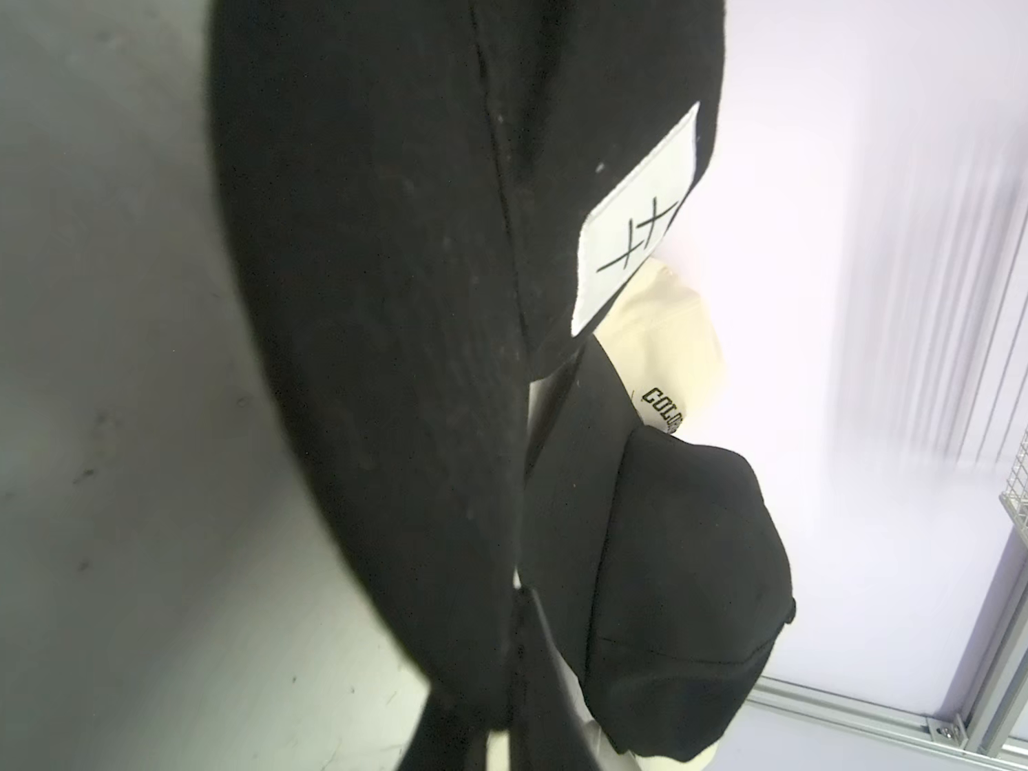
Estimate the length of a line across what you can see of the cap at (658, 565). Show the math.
Actual span ≈ 19.3 cm
Edge pixels: (568, 391), (734, 713)
Span in the image = sqrt((734 - 568)^2 + (713 - 391)^2) = 362 px
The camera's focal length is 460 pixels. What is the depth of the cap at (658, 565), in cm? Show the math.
Depth = focal length * actual span / span in the image = 460 * 19.3 / 362 = 24.5 cm
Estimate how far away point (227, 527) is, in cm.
9.9
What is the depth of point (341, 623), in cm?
12.7
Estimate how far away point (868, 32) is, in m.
0.318
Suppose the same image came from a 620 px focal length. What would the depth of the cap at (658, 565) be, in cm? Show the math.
Depth = focal length * actual span / span in the image = 620 * 19.3 / 362 = 33.1 cm
